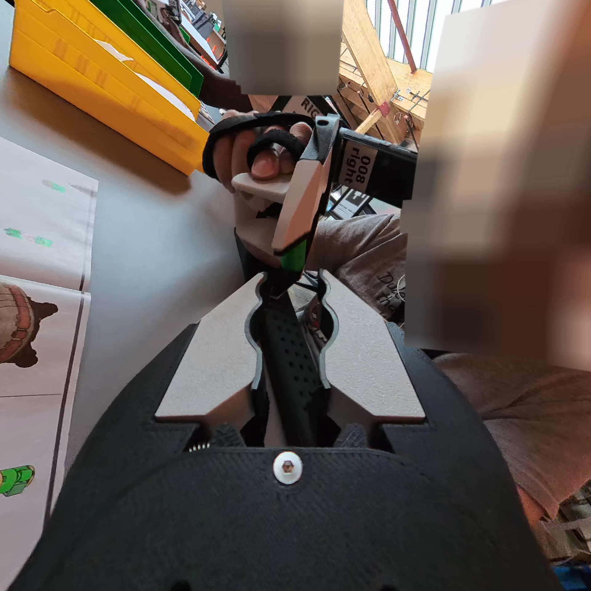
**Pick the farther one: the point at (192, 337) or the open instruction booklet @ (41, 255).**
The open instruction booklet @ (41, 255).

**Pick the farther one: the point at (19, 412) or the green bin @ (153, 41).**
The green bin @ (153, 41).

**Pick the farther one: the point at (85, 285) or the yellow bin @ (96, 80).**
The yellow bin @ (96, 80).

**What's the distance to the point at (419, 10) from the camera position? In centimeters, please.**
491.1cm.

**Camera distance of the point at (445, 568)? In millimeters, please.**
38mm.

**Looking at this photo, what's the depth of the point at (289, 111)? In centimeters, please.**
64.0cm.

